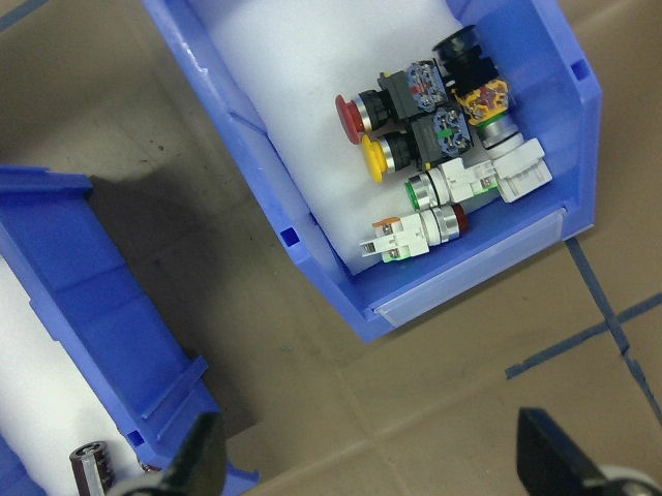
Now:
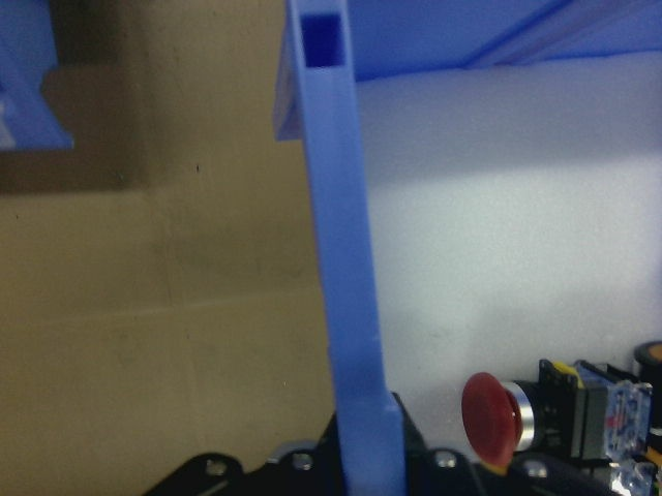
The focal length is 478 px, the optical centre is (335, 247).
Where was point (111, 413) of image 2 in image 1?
out of view
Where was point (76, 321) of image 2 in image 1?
out of view
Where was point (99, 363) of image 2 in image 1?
out of view
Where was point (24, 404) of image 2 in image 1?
out of view
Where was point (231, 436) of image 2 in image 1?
out of view
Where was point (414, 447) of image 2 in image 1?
on the gripper
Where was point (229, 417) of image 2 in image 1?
out of view
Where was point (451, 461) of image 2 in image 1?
on the gripper
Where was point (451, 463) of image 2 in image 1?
on the gripper
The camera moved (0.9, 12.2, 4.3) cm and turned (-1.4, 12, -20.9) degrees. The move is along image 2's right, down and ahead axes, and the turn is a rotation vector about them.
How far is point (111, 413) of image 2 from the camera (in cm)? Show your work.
In image 1: out of view, so can't triangulate
Depth: about 39.6 cm
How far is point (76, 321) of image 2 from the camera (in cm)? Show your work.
In image 1: out of view, so can't triangulate
Depth: about 37.9 cm
